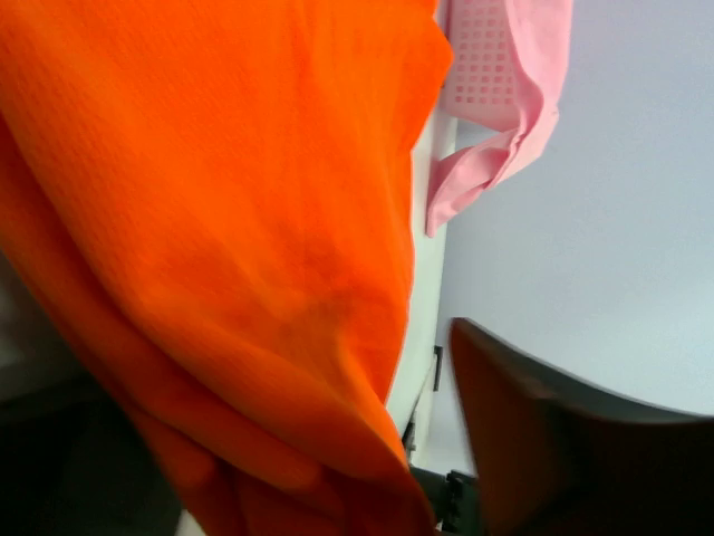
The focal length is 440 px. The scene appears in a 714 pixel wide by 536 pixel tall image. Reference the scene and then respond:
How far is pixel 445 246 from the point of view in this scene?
772 millimetres

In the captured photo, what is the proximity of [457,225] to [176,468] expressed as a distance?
2.318 feet

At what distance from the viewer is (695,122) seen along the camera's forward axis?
59.4 cm

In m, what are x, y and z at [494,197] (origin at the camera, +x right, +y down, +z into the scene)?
(0.234, -0.128, 0.717)

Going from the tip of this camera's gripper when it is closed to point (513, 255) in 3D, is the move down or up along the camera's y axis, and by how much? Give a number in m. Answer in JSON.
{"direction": "up", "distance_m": 0.050}

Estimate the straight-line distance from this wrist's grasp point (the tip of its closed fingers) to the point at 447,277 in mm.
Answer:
664

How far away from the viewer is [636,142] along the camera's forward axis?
625mm

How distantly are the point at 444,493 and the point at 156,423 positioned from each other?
53.7 cm

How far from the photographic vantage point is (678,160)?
2.016ft

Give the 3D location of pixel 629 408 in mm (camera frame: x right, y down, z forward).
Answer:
(45, 22, 70)

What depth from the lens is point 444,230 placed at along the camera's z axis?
67.8 centimetres

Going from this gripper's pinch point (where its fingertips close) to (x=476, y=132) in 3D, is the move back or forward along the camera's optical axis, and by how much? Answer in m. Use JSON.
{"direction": "forward", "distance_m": 0.452}

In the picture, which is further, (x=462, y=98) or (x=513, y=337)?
(x=513, y=337)

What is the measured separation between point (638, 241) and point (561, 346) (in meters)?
0.213

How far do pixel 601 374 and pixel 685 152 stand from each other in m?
0.376

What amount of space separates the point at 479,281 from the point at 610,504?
0.747 metres

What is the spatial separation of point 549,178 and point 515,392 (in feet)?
2.238

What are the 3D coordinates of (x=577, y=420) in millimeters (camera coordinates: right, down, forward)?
(30, 19, 57)

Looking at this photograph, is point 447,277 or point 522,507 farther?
point 447,277

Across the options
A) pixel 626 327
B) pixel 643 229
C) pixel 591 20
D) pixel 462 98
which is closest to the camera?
pixel 462 98

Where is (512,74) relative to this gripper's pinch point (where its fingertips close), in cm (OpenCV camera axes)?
(15.4, -20.3, 25.2)

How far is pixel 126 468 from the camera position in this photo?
73 mm

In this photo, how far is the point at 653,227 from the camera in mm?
652

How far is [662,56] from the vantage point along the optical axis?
58.4 cm

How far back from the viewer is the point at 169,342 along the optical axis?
76 mm

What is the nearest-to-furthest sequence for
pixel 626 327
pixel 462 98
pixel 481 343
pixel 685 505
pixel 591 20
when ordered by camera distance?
pixel 685 505 < pixel 481 343 < pixel 462 98 < pixel 591 20 < pixel 626 327

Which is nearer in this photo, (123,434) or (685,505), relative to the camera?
(685,505)
